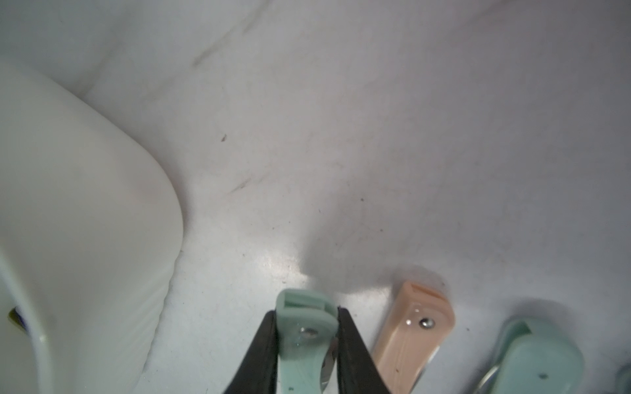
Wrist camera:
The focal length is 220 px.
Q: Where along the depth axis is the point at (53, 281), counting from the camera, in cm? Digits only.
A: 6.1
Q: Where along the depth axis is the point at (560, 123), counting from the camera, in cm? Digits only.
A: 6.6
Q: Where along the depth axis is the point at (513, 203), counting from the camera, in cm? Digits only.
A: 7.5
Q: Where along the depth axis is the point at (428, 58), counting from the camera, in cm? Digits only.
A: 7.1
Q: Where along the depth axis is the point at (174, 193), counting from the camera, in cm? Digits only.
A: 11.1
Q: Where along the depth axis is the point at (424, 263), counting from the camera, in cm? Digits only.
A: 9.0
